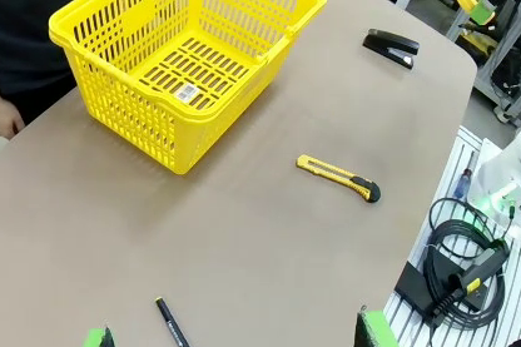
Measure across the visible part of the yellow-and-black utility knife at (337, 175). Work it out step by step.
Physical size: about 14.3 cm
Endpoints: (300, 156), (379, 196)
Apparent size = sqrt((379 - 300)^2 + (196 - 156)^2) = 89 px
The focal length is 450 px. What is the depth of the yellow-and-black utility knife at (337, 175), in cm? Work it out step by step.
Distance = focal length * physical size / apparent size = 450 * 14.3 / 89 = 72.3 cm
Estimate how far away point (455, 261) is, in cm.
82.6
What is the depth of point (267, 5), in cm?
69.8
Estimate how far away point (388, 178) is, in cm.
72.3
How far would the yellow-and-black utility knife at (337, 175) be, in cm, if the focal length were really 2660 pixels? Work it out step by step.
Distance = focal length * physical size / apparent size = 2660 * 14.3 / 89 = 427.4 cm
